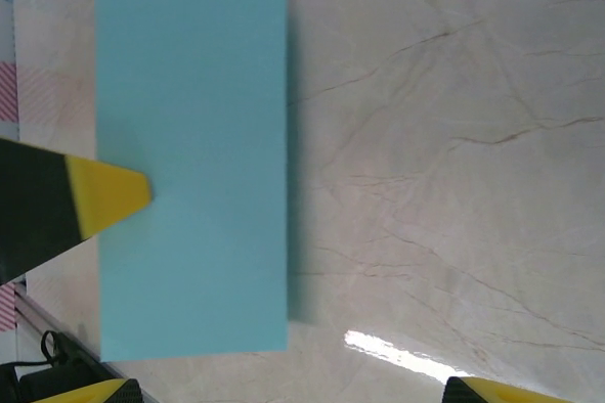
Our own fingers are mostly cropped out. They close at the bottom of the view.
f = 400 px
- move needed by the fingertips to reach the teal paper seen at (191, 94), gripper frame
- left by 0.049m, then up by 0.053m, then forward by 0.144m
